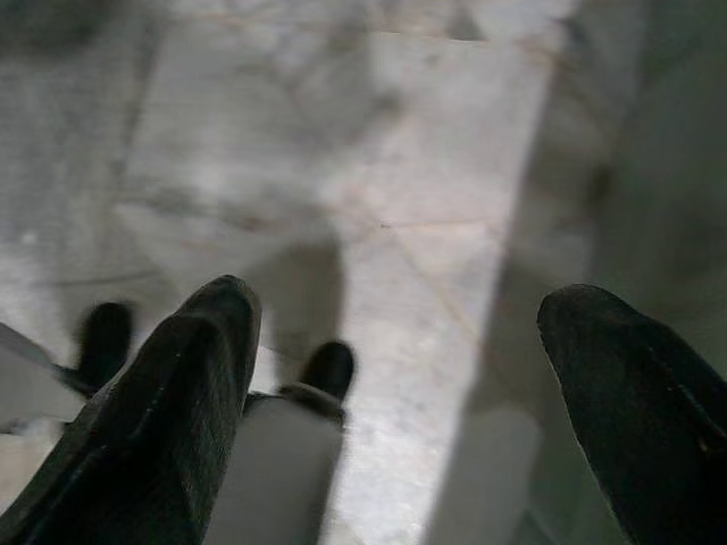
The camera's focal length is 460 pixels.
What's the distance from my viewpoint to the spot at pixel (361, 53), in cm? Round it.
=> 68 cm
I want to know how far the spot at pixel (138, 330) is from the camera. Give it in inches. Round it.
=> 25 in
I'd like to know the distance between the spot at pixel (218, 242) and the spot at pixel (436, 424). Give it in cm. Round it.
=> 40 cm
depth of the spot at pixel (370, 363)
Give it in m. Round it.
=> 0.65 m
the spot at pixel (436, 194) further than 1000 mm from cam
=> no
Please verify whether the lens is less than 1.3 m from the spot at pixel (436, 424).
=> yes
